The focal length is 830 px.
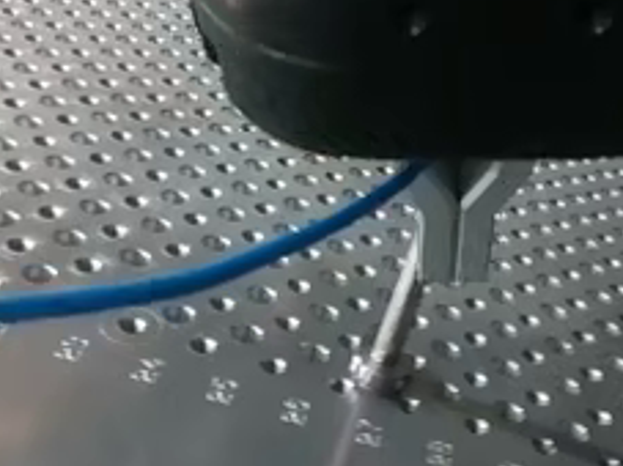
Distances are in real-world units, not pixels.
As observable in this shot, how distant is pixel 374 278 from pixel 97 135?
0.117m

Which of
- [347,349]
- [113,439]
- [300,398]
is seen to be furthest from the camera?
[347,349]

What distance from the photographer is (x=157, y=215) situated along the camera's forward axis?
28.3 cm

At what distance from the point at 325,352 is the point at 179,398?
48mm

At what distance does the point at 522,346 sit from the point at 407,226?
7.0 cm

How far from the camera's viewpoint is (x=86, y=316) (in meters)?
0.233

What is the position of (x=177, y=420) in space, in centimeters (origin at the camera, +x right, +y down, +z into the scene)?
(-3.3, 4.6, 21.0)

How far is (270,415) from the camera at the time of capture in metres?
0.218

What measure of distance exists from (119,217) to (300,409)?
0.311ft

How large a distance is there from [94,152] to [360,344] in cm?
12.4

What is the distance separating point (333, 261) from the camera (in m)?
0.285

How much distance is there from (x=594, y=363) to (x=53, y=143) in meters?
0.202

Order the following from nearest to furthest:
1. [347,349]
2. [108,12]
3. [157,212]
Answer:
[347,349]
[157,212]
[108,12]

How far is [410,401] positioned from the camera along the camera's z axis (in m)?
0.236

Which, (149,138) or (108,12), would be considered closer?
(149,138)

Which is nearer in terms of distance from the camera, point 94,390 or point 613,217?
point 94,390

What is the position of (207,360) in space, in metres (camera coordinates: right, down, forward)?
(-0.028, 0.035, 0.230)

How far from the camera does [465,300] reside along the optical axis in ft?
0.938

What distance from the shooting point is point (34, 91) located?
33.3cm

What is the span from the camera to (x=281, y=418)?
8.61 inches

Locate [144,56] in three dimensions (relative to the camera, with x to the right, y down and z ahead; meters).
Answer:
(-0.076, -0.081, 0.391)

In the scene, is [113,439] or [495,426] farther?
[495,426]

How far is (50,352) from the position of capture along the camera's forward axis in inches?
8.63
